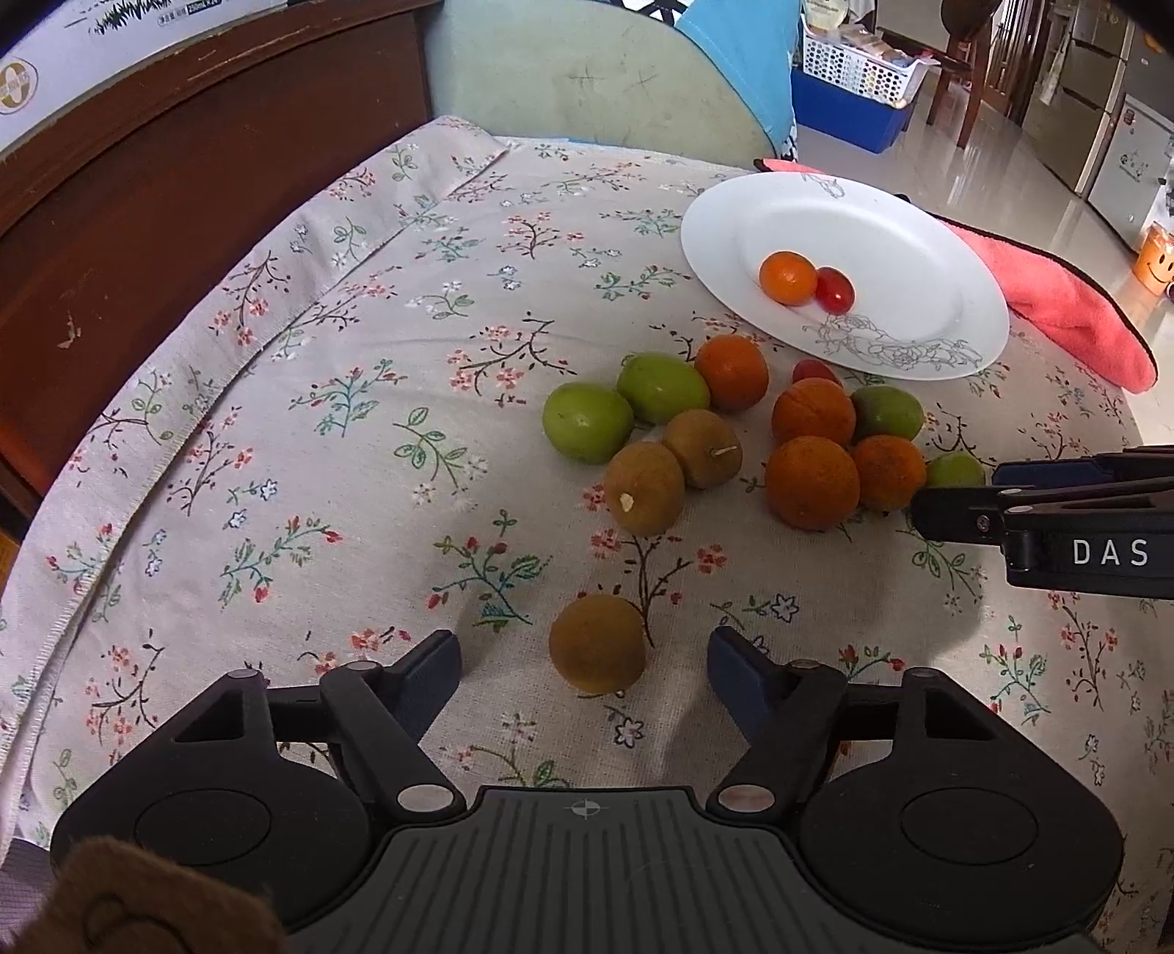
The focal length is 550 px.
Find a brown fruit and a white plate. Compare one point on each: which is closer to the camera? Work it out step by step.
Brown fruit: at (642, 478), depth ~ 17.6 cm
White plate: at (927, 316), depth ~ 26.0 cm
Compare the depths: 17.6 < 26.0
Closer: brown fruit
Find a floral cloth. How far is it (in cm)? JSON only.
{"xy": [328, 475], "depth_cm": 20.6}
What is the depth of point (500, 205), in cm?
33.9
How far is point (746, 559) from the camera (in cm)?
18.6
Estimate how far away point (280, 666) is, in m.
0.162
